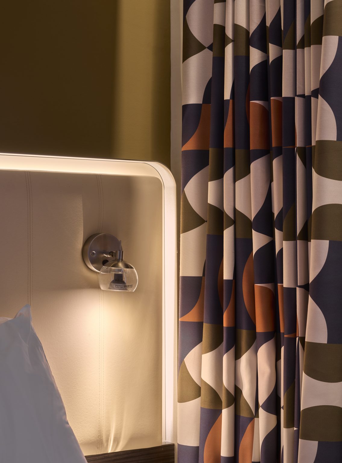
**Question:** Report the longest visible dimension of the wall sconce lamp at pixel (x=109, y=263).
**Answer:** 0.17 meters

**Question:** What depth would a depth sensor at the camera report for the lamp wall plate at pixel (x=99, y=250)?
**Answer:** 1.70 meters

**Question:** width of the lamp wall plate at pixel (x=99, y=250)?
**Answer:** 0.10 meters

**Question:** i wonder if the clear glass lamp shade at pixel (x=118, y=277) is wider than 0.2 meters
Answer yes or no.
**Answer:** no

